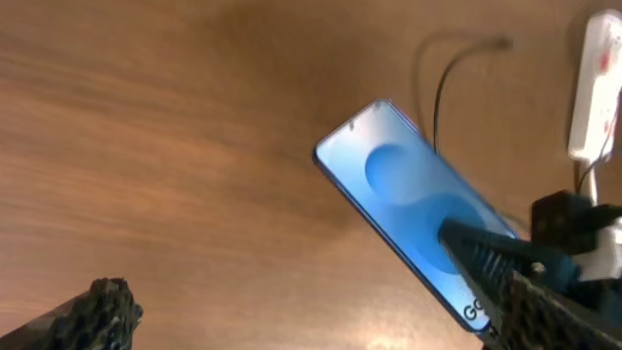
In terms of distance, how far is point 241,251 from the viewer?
377 mm

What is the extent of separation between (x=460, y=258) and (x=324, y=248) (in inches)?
7.17

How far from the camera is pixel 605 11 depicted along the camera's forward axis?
22.15 inches

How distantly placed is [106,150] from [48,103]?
0.056 m

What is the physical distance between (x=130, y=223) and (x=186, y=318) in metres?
0.100

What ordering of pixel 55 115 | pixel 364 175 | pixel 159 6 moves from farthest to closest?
pixel 159 6, pixel 55 115, pixel 364 175

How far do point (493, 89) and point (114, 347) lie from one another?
50.4 centimetres

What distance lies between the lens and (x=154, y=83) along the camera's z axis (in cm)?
34.5

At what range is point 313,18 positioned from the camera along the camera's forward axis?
39.7cm

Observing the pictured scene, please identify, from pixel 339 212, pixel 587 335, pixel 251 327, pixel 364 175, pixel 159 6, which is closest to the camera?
pixel 587 335

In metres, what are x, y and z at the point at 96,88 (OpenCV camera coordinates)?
(-0.181, -0.074, 0.330)

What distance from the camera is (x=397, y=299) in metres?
0.440

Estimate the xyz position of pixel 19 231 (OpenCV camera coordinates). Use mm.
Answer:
(-231, 45, 314)

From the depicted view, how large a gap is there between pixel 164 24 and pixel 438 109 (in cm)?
30.6

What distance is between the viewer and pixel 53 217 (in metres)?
0.322

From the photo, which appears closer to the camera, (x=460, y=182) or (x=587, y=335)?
(x=587, y=335)

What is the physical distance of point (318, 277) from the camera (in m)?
0.405

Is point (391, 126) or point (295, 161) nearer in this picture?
point (391, 126)

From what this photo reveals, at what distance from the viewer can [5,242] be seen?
311 mm

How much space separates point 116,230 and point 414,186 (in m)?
0.251

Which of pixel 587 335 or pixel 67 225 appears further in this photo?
pixel 67 225

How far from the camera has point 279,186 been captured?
1.272ft

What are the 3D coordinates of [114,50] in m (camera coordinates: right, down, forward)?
(-0.168, -0.107, 0.334)
